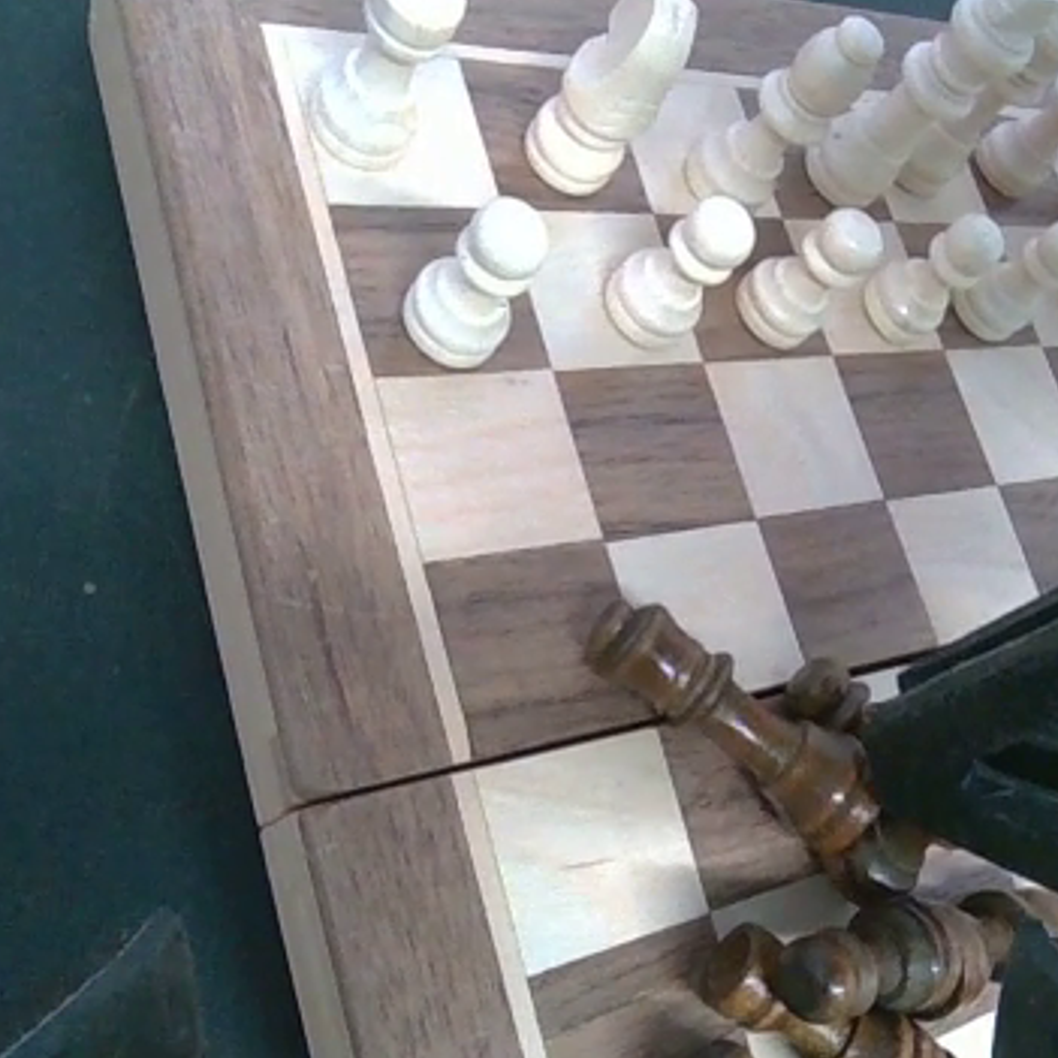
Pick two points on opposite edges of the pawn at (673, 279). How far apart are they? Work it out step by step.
Actual size ≈ 2.9 cm
Edge pixels: (621, 332), (743, 210)
Size in the image = √((743 - 621)² + (332 - 210)²) = 173 px
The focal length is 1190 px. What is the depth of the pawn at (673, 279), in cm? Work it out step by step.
Depth = focal length × actual size / size in the image = 1190 × 2.9 / 173 = 19.9 cm
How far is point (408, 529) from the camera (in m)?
0.169
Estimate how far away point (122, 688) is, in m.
0.168
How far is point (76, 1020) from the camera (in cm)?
7.6
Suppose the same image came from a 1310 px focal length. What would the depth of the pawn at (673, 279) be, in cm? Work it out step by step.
Depth = focal length × actual size / size in the image = 1310 × 2.9 / 173 = 22.0 cm
